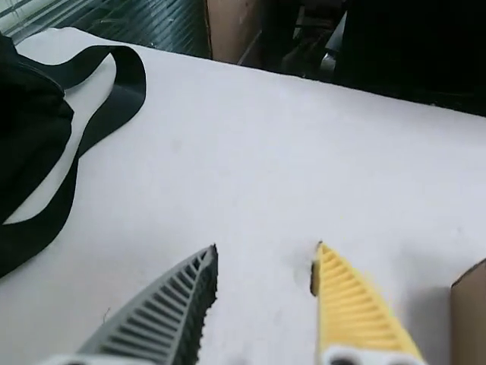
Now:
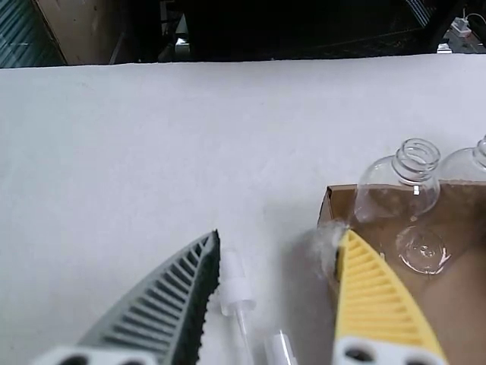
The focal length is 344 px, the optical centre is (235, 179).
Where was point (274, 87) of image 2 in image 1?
[431, 134]
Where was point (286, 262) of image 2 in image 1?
[415, 311]
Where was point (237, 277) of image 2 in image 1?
hidden
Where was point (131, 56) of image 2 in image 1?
[261, 52]
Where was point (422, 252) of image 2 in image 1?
out of view
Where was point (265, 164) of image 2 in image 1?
[409, 209]
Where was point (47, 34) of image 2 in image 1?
[202, 19]
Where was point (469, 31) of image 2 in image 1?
out of view
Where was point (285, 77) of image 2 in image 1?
[445, 127]
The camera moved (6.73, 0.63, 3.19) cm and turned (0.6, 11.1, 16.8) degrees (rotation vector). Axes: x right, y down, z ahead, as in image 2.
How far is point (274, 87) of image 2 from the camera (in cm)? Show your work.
Same point in image 1: (431, 134)
Lens distortion: small
With the camera's turn undone = (431, 134) rotated by (-0.6, -11.1, -16.8) degrees = (333, 100)
Shift in x = 333 − 274 = 59 px
Pixels from centre = 333 − 235 = 98 px
Depth = (focal length × move right − pixels from centre × move ahead) / shift = (344 × 6.73 − 98 × 3.19) / 59 = (2315.12 − 312.62) / 59 = 2002.5 / 59 = 33.9 cm
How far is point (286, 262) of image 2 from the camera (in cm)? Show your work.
Same point in image 1: (415, 311)
Lens distortion: small
With the camera's turn undone = (415, 311) rotated by (-0.6, -11.1, -16.8) degrees = (366, 260)
Shift in x = 366 − 286 = 80 px
Pixels from centre = 366 − 235 = 131 px
Depth = (focal length × move right − pixels from centre × move ahead) / shift = (344 × 6.73 − 131 × 3.19) / 80 = (2315.12 − 417.89) / 80 = 1897.23 / 80 = 23.7 cm
